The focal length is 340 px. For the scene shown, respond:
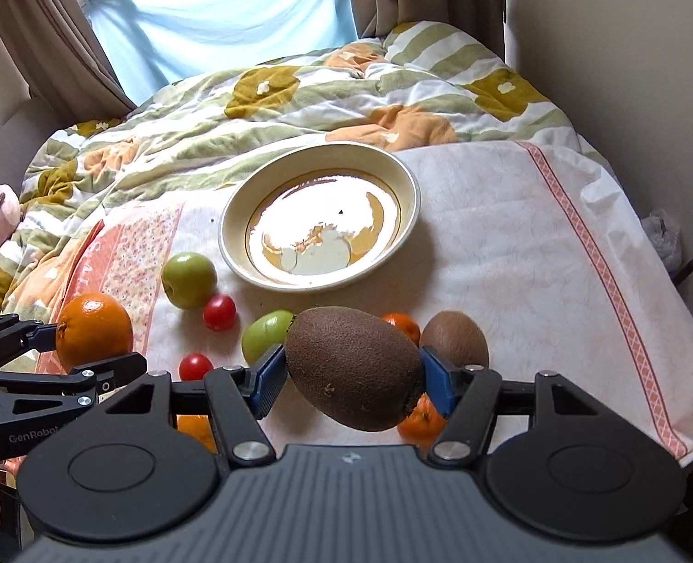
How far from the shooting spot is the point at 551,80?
85.5 centimetres

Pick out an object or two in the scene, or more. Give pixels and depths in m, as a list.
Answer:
- empty bowl [236, 218]: 0.344 m
- kiwi [352, 366]: 0.116 m
- white towel [505, 245]: 0.294 m

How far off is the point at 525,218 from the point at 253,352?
0.279 metres

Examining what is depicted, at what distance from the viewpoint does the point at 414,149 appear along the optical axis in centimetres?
39.8

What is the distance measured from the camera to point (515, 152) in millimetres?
353

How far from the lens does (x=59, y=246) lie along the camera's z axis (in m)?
0.748

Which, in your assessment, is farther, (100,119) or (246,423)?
(100,119)

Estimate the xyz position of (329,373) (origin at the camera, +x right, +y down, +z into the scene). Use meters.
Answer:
(-0.006, 0.032, 0.117)

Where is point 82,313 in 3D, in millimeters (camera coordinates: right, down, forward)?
(-154, 20, 155)

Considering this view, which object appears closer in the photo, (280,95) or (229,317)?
(229,317)

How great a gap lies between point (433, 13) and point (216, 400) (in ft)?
4.429

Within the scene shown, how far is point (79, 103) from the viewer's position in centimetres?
106.6

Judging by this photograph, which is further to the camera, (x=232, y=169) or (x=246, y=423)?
(x=232, y=169)

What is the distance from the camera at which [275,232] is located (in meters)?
0.344

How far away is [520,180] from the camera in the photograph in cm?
33.4

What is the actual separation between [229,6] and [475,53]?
1.040 metres

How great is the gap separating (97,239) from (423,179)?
0.466 meters

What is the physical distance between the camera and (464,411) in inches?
2.86
